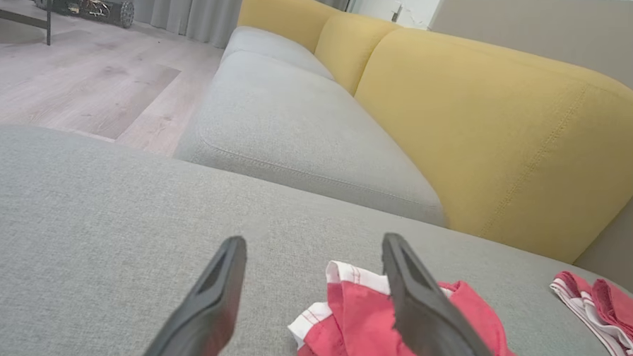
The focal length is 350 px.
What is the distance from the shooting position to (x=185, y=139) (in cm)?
65.8

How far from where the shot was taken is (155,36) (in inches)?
118.00

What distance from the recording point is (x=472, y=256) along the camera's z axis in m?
0.455

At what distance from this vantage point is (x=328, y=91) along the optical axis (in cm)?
124.5

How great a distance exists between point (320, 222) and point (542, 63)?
659 millimetres

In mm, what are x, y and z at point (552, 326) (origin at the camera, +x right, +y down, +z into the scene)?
(258, 162, 358)

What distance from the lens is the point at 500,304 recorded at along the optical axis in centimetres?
36.0

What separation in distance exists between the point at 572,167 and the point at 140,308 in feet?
2.426

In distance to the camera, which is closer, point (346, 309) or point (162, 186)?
point (346, 309)

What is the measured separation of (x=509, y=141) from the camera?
69.8cm

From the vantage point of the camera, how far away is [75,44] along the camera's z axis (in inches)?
79.62

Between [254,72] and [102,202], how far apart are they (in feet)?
2.899

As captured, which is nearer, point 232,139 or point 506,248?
point 506,248

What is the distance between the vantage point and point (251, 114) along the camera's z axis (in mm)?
725

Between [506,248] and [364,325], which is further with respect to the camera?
[506,248]

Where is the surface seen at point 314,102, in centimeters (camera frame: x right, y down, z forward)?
(-0.5, -21.0, 100.5)

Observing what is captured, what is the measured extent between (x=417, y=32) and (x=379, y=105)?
0.298 meters

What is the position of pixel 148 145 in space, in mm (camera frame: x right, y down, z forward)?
(-593, -115, 1222)

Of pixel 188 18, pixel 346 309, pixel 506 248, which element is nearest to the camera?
pixel 346 309

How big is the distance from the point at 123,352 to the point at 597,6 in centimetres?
130.2

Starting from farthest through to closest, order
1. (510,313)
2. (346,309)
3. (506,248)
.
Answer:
(506,248), (510,313), (346,309)

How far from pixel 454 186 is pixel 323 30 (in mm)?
2168

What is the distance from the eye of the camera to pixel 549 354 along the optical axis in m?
0.311
